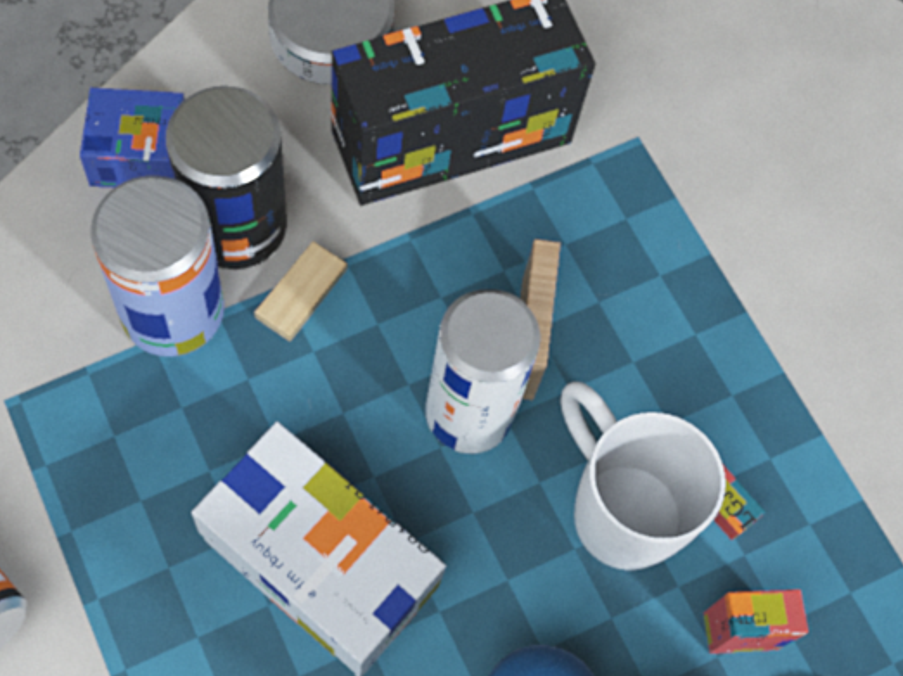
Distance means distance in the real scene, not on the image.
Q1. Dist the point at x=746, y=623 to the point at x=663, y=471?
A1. 11 centimetres.

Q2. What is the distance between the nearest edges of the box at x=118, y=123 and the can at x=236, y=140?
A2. 1 centimetre.

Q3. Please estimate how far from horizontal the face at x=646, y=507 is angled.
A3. 0°.

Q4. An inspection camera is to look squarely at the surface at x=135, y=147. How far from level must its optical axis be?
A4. 90°.

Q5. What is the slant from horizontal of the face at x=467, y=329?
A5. 0°.

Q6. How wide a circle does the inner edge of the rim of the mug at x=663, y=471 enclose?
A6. 7 centimetres.

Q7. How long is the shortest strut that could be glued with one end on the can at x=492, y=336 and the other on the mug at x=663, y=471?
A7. 2 centimetres.

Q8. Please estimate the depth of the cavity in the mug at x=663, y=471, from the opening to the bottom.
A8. 8 centimetres.

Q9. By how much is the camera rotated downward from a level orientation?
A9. 68°.

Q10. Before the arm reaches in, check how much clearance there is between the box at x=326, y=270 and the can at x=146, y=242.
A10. 2 centimetres.

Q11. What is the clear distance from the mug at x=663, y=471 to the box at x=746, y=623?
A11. 3 centimetres.

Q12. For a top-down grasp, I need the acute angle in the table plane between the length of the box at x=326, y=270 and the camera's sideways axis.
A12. 56°.

